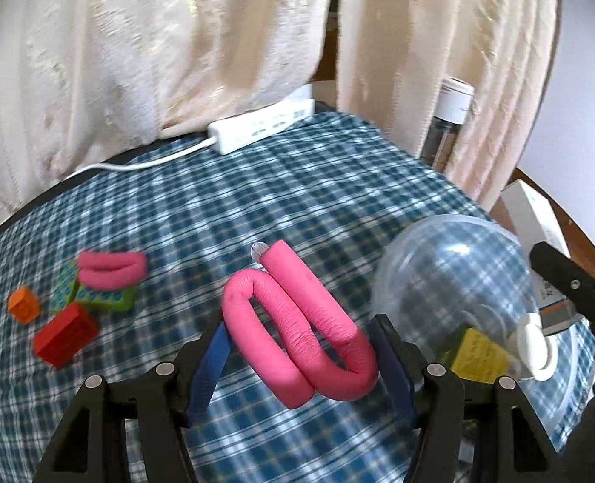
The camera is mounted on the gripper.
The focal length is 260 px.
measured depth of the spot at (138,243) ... 24 centimeters.
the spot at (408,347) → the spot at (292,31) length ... 35 centimeters.
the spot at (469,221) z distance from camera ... 22 centimeters.
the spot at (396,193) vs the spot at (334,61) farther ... The spot at (334,61).
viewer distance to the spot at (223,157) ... 35 centimeters.
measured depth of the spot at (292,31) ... 25 centimeters.
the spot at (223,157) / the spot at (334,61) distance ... 31 centimeters.
